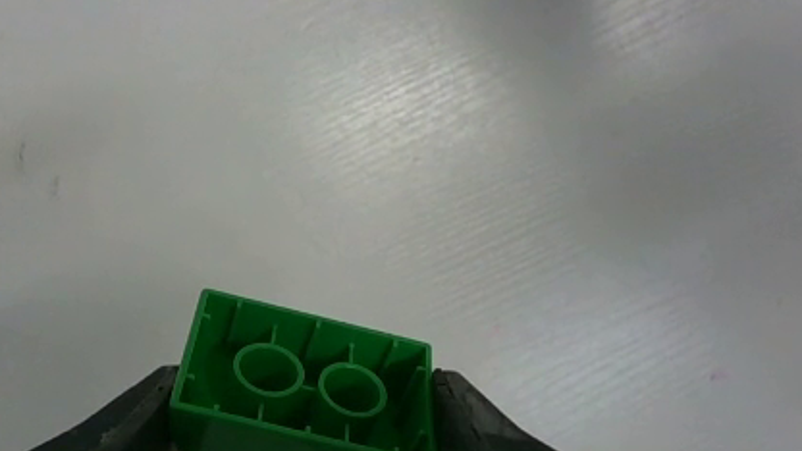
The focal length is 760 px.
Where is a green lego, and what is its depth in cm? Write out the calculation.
Pixel: (297, 407)
Edge pixels: (178, 378), (435, 442)
Span in pixels = sqrt((435 - 178)^2 + (442 - 378)^2) = 265 px
Real span: about 4.6 cm
Distance = focal length * real span / span in pixels = 760 * 4.6 / 265 = 13.2 cm
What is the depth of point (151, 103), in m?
0.29
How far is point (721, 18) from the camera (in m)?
0.31
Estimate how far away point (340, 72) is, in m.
0.30
